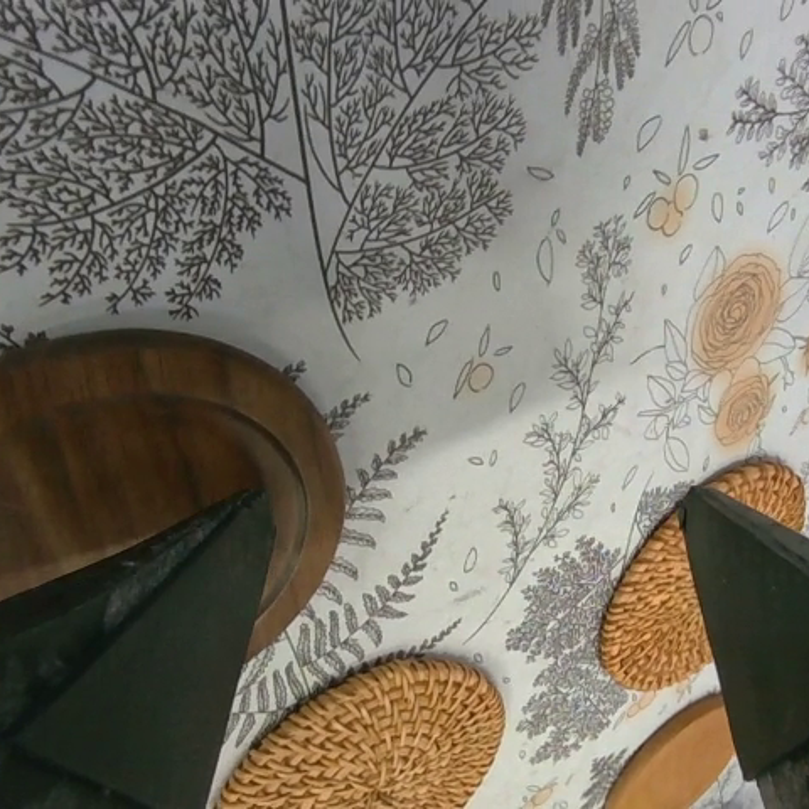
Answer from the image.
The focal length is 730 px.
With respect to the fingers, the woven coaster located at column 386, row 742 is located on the left.
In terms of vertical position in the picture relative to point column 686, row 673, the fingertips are further up.
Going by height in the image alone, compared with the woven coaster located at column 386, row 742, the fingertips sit higher.
